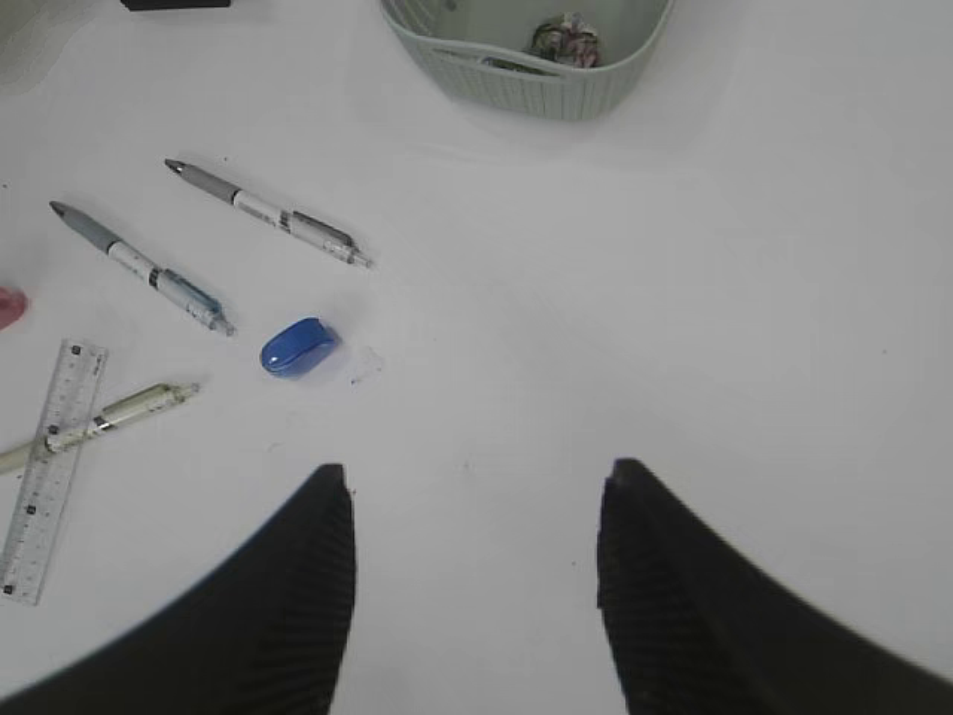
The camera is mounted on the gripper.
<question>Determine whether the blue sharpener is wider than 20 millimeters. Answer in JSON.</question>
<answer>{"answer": true}</answer>
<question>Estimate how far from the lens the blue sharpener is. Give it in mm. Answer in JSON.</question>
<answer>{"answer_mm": 411}</answer>
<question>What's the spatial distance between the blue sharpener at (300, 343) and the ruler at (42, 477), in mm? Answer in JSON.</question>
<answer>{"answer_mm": 188}</answer>
